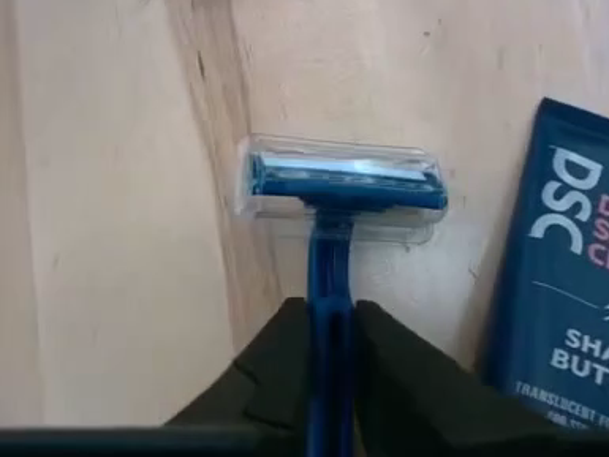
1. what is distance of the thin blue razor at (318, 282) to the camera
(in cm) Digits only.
10.4
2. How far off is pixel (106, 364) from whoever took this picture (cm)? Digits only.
11.0
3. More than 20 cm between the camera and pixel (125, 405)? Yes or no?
No
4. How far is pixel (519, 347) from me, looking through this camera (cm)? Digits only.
9.2
